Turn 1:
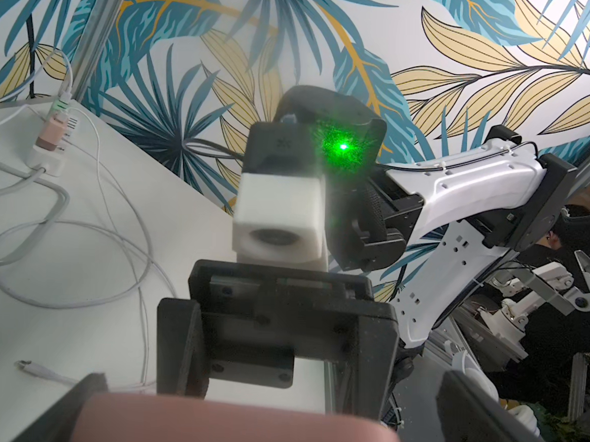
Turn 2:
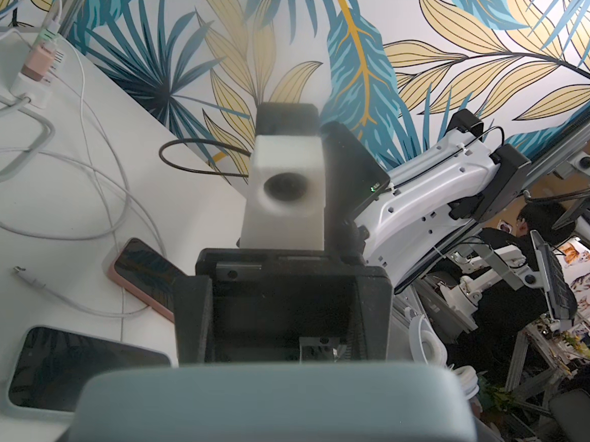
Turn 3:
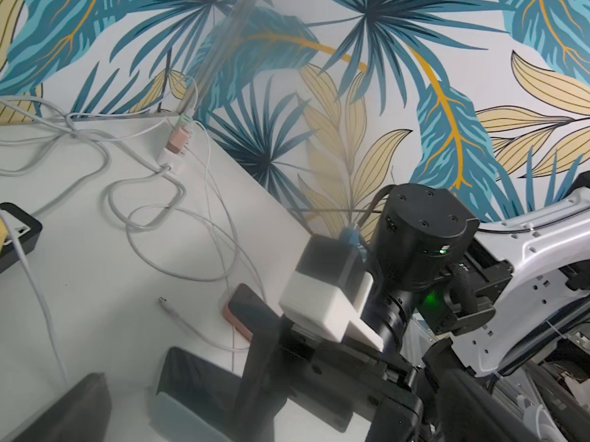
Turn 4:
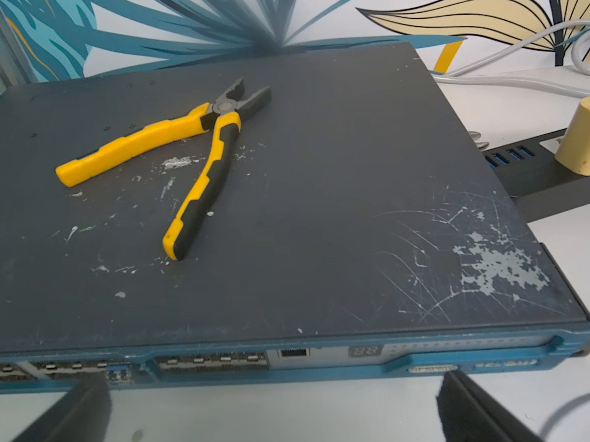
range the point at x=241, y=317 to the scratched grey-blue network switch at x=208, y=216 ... 70 mm
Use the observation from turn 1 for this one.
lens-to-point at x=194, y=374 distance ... 172 mm
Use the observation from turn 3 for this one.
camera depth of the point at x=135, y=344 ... 381 mm
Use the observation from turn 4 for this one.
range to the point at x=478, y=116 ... 356 mm
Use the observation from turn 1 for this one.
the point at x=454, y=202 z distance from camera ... 338 mm
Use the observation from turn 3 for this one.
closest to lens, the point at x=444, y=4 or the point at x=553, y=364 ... The point at x=444, y=4
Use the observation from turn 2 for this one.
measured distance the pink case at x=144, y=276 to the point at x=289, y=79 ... 524 mm
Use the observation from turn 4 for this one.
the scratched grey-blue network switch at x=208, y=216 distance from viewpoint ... 216 mm
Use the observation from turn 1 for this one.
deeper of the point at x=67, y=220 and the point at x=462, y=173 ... The point at x=67, y=220
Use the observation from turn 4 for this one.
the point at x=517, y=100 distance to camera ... 372 mm
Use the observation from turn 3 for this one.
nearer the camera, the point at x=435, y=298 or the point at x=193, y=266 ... The point at x=435, y=298
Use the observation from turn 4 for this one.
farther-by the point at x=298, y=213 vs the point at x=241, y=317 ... 39 mm
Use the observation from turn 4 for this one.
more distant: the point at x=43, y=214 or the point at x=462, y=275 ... The point at x=43, y=214
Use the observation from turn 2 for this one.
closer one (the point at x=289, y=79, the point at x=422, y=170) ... The point at x=422, y=170
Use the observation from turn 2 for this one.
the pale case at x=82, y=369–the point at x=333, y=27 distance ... 706 mm
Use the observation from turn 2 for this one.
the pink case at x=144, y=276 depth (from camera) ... 434 mm
